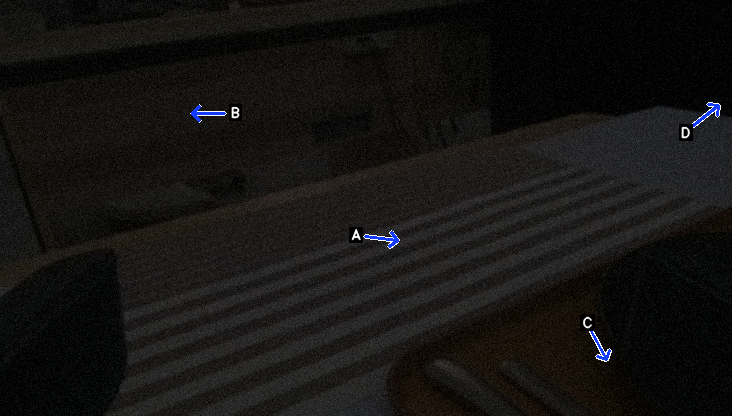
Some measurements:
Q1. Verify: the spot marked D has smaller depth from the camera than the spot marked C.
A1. nope

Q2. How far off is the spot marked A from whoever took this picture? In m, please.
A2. 0.40m

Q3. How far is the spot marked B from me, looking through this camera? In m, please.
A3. 1.42m

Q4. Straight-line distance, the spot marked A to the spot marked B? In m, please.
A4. 1.16m

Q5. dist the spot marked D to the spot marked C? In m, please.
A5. 1.27m

